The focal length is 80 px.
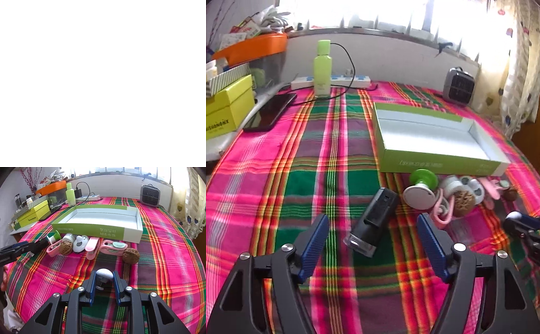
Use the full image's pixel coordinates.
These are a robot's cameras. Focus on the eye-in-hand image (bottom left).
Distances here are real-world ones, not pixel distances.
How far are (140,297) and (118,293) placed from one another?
21mm

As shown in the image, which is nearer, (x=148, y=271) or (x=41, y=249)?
(x=148, y=271)

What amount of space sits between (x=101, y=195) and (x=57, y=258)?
0.658 m

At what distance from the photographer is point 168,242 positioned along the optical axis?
169 mm

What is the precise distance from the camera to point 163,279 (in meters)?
0.110

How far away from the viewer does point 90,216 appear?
275mm

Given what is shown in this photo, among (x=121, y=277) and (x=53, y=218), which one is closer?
(x=121, y=277)

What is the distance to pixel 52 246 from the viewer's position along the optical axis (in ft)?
0.533

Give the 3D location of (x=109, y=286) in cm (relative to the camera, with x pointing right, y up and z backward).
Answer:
(1.0, -5.4, -11.5)

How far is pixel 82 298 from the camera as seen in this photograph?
0.221 ft

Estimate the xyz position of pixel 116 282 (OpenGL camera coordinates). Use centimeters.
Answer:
(1.5, -3.7, -9.0)

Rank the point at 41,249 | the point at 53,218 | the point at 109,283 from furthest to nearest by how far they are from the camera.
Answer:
1. the point at 53,218
2. the point at 41,249
3. the point at 109,283

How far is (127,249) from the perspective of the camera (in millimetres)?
135

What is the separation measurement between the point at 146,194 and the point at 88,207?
333 mm

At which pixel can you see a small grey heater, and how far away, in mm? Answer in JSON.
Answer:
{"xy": [150, 195], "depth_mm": 322}

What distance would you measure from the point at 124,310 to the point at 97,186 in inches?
30.31

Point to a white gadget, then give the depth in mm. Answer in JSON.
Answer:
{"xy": [79, 243], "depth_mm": 155}

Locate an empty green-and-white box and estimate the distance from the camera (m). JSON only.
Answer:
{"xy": [99, 230], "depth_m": 0.173}

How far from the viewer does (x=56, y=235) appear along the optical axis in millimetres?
175

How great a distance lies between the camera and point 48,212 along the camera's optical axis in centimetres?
38.4
